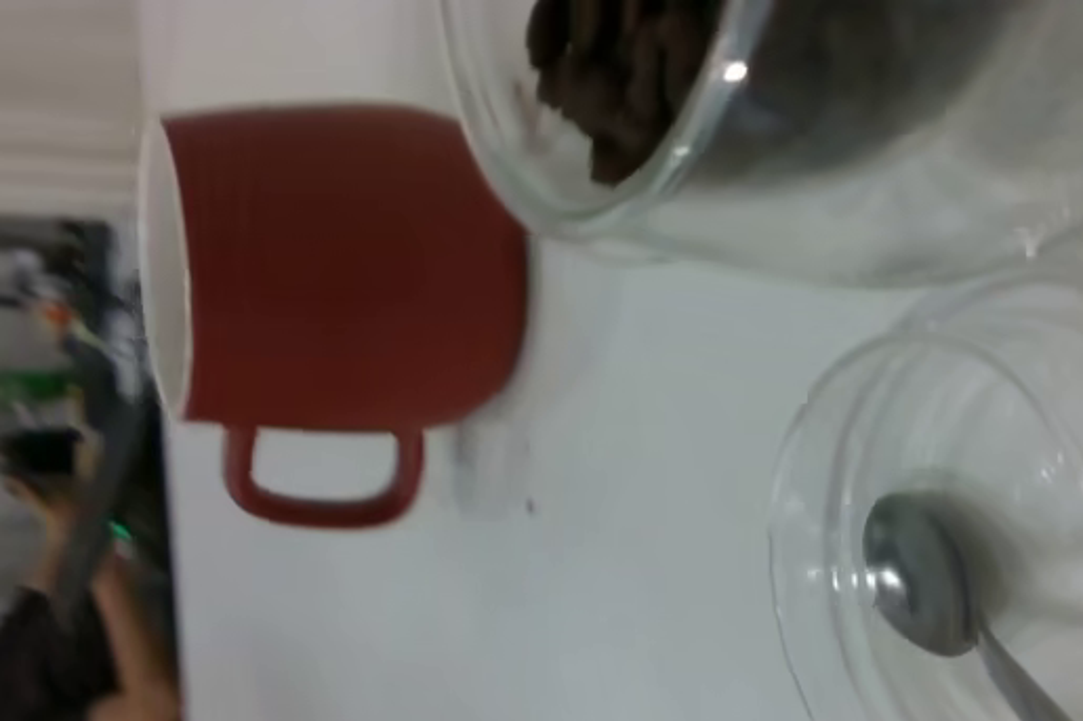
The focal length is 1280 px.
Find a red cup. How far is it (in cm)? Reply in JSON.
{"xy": [333, 263], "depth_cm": 32.1}
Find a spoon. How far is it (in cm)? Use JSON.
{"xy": [922, 587], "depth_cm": 20.7}
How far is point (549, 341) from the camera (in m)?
0.347
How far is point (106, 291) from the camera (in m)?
1.816
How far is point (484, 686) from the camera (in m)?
0.417
